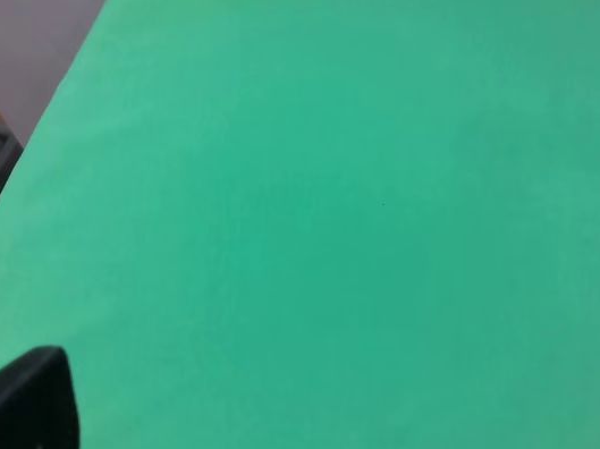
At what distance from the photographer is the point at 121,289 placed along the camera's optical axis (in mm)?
416

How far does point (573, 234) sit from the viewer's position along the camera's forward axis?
42.5 cm

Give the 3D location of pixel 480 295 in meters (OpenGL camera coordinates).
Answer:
(0.105, -0.041, -0.402)

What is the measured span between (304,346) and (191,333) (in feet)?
0.213

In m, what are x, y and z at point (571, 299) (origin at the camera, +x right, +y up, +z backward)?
(0.157, -0.044, -0.397)

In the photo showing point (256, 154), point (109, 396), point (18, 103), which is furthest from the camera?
point (18, 103)

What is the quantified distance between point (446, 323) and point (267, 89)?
0.228m

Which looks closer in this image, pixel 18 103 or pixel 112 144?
pixel 112 144

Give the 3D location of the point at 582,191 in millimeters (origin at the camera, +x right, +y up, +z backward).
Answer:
(183, 22, -444)

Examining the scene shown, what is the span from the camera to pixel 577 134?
0.473m

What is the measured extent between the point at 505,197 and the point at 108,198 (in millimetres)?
259

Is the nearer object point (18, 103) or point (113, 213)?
point (113, 213)

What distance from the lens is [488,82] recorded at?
19.99 inches

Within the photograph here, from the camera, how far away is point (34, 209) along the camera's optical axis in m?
0.458

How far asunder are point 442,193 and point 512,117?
0.287 feet

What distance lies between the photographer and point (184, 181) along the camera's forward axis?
0.465 m

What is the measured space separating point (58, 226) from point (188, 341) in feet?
0.411

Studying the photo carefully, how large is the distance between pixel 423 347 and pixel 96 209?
227 mm

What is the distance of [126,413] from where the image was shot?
1.211 ft

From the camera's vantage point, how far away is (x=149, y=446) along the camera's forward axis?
35.8cm

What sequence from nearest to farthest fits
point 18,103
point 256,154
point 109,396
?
point 109,396
point 256,154
point 18,103

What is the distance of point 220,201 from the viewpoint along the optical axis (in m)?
0.453
